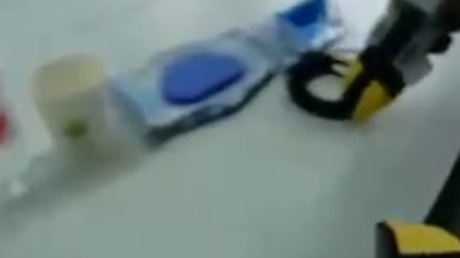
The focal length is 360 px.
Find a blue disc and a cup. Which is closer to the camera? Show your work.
Blue disc: at (194, 75), depth ~ 41.9 cm
Cup: at (68, 83), depth ~ 30.8 cm
Comparison: 30.8 < 41.9
Closer: cup
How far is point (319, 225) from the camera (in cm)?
24.8
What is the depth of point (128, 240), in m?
0.253
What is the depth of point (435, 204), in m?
0.238
